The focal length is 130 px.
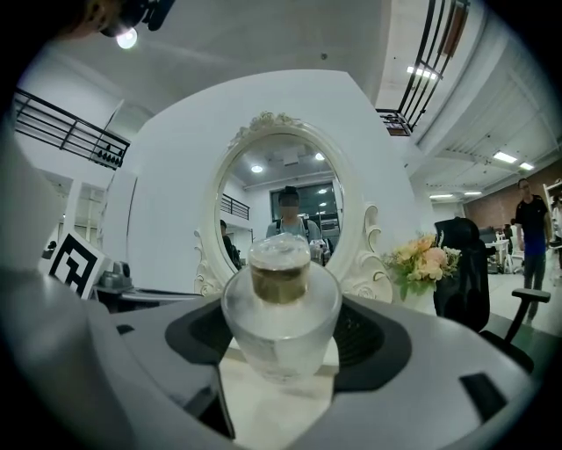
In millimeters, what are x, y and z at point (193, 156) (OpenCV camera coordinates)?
(-435, -341, 531)

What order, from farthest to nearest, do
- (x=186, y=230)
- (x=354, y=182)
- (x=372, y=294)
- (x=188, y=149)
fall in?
(x=188, y=149) → (x=186, y=230) → (x=354, y=182) → (x=372, y=294)

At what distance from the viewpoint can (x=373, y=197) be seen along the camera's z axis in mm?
322

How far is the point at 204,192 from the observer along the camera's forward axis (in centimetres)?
48.0

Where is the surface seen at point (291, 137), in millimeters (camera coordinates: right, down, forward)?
(30, -335, 443)

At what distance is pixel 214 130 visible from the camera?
53.6 cm

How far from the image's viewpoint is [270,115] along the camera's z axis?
420mm

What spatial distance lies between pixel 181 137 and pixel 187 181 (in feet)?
1.24

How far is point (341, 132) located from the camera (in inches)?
15.13

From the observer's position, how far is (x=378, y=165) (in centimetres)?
34.0

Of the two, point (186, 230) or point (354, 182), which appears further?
point (186, 230)

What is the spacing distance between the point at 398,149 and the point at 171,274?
1006 millimetres

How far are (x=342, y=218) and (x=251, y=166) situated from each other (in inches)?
15.30

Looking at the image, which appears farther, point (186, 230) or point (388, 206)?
point (186, 230)

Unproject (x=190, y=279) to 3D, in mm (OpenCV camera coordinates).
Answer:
(-368, 210, 443)

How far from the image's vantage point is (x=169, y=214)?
50.1 cm

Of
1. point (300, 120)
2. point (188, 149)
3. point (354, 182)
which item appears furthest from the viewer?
point (188, 149)

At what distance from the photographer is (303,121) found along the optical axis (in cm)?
39.5

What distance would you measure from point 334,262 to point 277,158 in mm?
411

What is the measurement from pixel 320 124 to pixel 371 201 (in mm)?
332

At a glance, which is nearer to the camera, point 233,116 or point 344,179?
point 344,179

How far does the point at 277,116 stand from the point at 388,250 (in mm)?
574

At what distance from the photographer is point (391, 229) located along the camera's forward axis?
0.972 ft
